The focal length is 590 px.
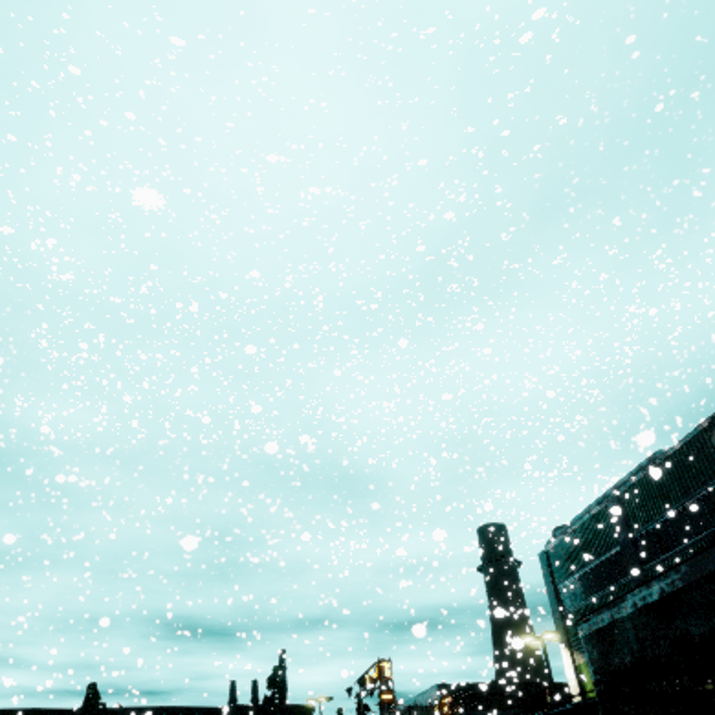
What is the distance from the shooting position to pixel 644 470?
28.9 metres

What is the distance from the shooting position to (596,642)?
6.83m

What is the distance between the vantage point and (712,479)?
994 inches

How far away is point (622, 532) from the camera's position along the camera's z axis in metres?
29.8

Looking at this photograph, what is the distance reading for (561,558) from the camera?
3510 centimetres

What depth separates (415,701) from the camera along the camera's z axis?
57.6 meters

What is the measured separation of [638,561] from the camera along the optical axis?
28.4 meters

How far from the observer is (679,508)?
26716 millimetres

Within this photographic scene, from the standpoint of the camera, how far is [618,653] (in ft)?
21.1
